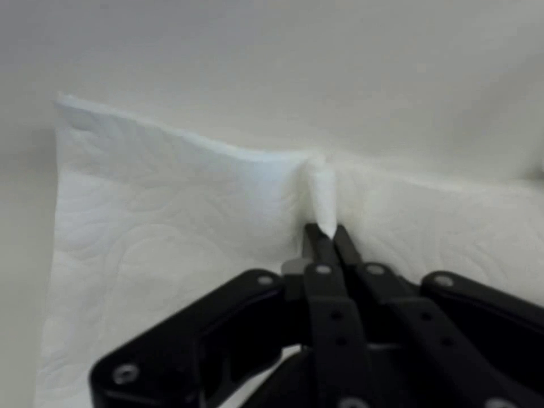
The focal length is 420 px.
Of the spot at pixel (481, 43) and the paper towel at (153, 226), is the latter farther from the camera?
yes
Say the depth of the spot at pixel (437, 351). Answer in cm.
8.8
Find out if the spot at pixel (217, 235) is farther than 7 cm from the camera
yes
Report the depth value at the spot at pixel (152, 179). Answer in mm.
173
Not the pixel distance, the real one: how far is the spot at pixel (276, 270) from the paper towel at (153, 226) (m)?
0.056
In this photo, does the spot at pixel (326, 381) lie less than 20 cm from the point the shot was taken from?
yes
